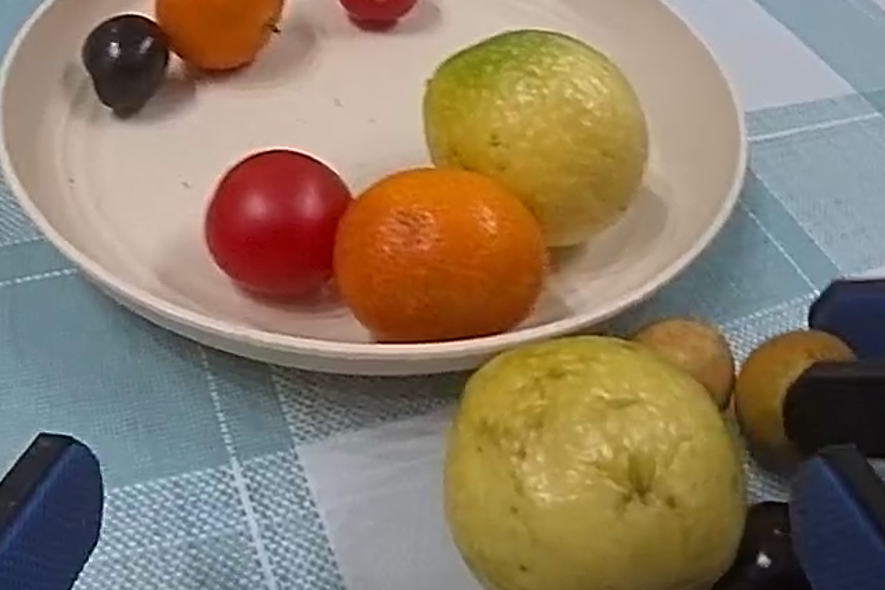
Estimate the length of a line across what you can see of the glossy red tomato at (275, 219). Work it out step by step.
Actual size ≈ 3.2 cm
Endpoints: (261, 301), (289, 149)
Size in the image = sqrt((289 - 261)^2 + (301 - 149)^2) = 155 px
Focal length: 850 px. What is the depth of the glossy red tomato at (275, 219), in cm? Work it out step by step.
Distance from the camera = focal length * actual size / size in the image = 850 * 3.2 / 155 = 17.5 cm
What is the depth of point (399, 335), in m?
0.157
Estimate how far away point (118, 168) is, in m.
0.211
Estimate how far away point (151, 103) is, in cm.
23.2
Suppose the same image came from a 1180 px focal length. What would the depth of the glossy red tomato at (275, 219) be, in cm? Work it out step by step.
Distance from the camera = focal length * actual size / size in the image = 1180 * 3.2 / 155 = 24.4 cm
